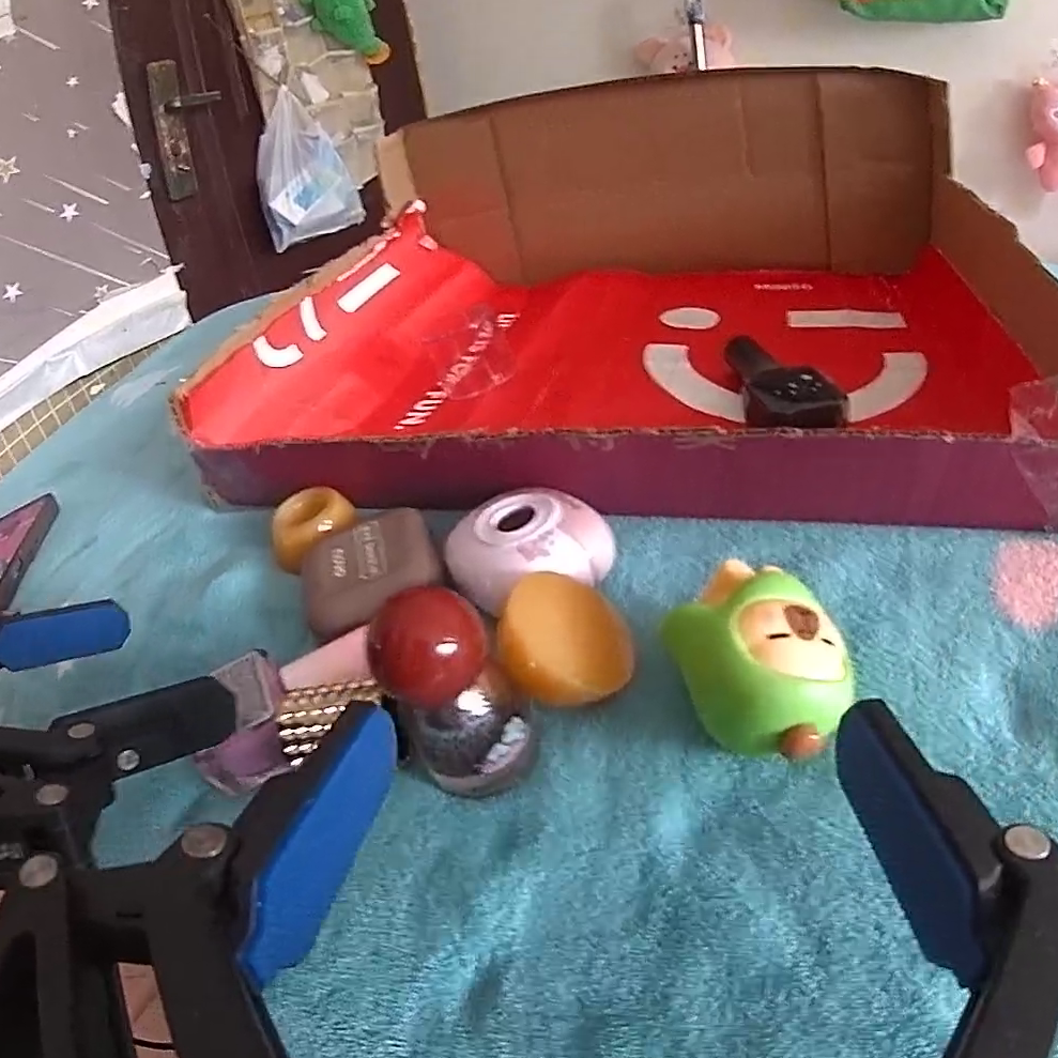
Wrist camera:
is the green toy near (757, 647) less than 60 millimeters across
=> Yes
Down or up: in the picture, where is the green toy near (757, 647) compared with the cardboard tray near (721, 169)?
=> Down
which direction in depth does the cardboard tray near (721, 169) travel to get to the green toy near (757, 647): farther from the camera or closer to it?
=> Closer
